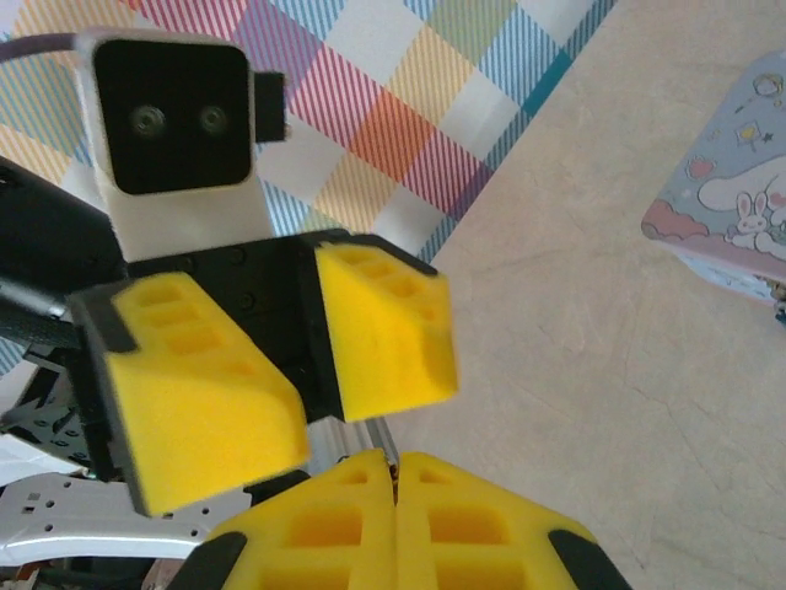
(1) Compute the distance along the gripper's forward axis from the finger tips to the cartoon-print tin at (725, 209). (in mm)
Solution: Looks like 195 mm.
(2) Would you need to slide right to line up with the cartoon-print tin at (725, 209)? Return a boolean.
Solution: true
